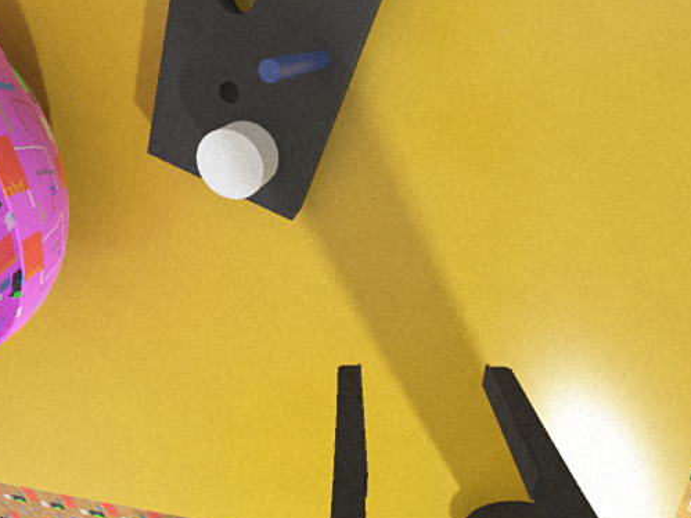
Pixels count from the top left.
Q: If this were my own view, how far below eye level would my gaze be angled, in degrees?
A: Around 58 degrees.
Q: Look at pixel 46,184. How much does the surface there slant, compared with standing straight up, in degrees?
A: Around 20 degrees.
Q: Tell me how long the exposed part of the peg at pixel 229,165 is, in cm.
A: Around 1.9 cm.
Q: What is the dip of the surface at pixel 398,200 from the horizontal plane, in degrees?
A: Around 0 degrees.
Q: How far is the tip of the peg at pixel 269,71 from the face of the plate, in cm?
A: Around 5.9 cm.
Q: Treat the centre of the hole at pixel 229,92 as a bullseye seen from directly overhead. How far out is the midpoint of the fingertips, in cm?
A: Around 11.3 cm.
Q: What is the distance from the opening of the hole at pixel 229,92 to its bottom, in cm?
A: Around 0.6 cm.
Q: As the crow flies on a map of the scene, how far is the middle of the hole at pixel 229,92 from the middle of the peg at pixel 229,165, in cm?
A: Around 2.9 cm.
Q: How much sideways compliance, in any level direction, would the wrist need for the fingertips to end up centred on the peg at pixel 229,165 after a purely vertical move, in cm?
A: Around 9.5 cm.
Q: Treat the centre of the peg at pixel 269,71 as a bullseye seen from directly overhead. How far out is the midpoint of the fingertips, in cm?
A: Around 9.2 cm.
